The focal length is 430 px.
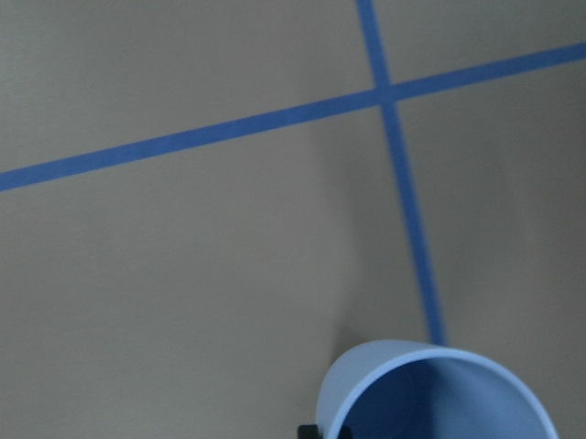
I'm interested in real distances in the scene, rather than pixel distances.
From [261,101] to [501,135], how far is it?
0.15m

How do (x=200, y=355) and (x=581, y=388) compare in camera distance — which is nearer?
(x=200, y=355)

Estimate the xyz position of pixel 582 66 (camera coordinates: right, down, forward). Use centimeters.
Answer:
(18.2, -9.8, 26.6)

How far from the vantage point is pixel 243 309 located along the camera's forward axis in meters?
0.24

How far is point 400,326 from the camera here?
25.4 centimetres

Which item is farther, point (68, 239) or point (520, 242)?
point (520, 242)

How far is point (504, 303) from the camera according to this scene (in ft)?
0.85

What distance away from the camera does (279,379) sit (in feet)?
0.81

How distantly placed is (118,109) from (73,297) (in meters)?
0.11

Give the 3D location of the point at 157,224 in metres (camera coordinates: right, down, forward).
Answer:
(-0.076, 0.001, 0.241)

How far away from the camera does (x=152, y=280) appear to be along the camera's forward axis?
0.788ft

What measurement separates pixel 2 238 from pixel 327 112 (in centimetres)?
19.5

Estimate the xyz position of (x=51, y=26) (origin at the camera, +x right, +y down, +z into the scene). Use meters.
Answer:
(-0.135, -0.110, 0.237)

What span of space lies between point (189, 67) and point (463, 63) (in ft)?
0.54

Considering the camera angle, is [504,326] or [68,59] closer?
[68,59]

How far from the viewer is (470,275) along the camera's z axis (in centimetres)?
25.8

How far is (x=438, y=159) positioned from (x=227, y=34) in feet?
0.47

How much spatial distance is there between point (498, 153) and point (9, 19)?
293mm

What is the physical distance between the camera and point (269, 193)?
9.71 inches

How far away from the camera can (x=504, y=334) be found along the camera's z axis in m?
0.26

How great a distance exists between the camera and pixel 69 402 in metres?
0.23
